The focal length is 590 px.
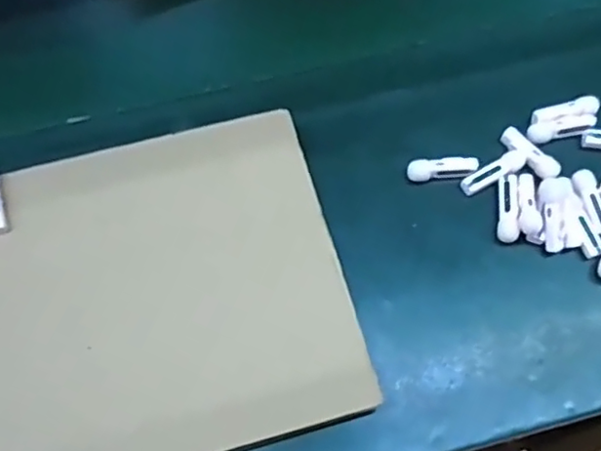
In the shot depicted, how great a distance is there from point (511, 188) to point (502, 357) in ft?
0.521

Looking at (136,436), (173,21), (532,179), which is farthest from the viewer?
(173,21)

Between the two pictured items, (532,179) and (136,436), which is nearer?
(136,436)

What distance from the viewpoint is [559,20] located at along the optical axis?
2.243 feet

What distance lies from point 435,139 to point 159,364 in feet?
1.121

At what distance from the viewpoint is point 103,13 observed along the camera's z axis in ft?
2.412

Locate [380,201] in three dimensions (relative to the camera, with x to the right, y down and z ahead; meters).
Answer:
(0.075, -0.021, 0.567)

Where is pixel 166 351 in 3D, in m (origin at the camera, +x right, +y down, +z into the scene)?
(-0.114, 0.108, 0.493)

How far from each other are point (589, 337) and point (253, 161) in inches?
13.61

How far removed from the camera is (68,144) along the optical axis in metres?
0.584

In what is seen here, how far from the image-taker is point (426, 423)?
49.3 centimetres

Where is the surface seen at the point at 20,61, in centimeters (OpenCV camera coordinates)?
(-31.1, -17.9, 68.6)

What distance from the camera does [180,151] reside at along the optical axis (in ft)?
1.850

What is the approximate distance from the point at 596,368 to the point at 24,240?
52.1cm

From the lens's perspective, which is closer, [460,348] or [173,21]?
[460,348]

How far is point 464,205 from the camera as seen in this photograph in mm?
572

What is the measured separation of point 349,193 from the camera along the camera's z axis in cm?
56.3

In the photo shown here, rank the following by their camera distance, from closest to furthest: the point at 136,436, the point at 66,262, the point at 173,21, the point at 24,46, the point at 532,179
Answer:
the point at 136,436 → the point at 66,262 → the point at 532,179 → the point at 24,46 → the point at 173,21

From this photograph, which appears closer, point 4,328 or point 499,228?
point 4,328

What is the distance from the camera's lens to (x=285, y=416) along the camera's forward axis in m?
0.480

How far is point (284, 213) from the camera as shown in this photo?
540 mm

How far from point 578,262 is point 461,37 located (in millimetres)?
288

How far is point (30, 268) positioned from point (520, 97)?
49.9cm
